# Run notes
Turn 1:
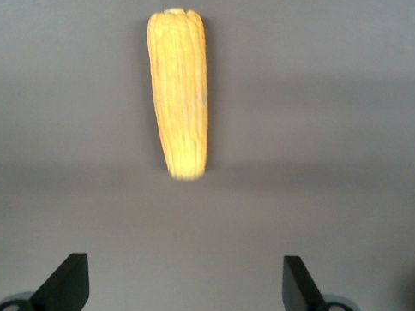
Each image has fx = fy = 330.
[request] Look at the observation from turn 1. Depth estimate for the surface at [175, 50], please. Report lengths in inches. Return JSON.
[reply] {"value_in": 10.8}
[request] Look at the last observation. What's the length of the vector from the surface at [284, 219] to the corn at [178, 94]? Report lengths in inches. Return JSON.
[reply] {"value_in": 7.6}
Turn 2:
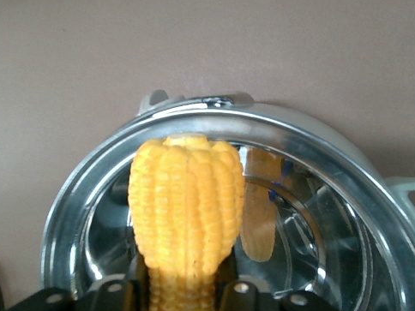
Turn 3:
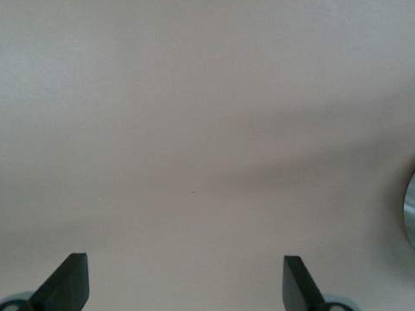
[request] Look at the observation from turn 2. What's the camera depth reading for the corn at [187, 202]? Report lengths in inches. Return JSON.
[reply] {"value_in": 5.0}
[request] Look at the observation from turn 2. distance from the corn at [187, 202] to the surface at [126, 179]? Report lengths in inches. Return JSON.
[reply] {"value_in": 2.5}
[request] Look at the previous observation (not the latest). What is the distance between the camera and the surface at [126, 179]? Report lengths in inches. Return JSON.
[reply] {"value_in": 7.1}
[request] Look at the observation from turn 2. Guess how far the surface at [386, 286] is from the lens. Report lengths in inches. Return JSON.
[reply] {"value_in": 6.5}
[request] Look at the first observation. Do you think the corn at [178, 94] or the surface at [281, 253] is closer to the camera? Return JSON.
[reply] {"value": "corn at [178, 94]"}
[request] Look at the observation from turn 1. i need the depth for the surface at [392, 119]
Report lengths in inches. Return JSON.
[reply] {"value_in": 13.6}
